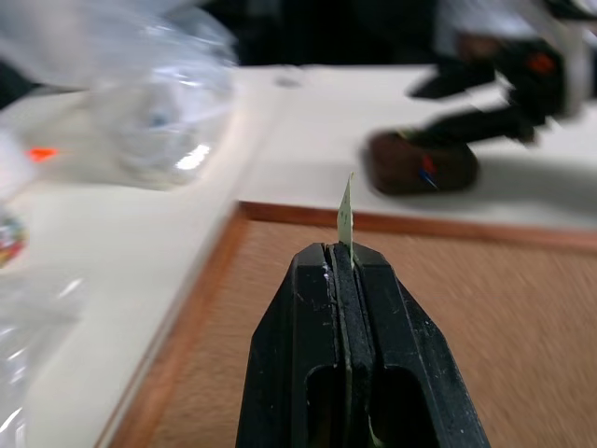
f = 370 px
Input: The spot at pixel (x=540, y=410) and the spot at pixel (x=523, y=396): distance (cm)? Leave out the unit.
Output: 0.8
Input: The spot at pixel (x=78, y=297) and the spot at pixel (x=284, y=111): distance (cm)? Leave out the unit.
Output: 28.0
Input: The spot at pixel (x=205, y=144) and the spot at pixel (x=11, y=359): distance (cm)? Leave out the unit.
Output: 23.8
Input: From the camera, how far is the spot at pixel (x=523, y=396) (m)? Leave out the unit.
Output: 0.180
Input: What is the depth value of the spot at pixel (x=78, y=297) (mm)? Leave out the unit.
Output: 256
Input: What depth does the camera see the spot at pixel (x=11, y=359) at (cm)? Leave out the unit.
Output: 22.0
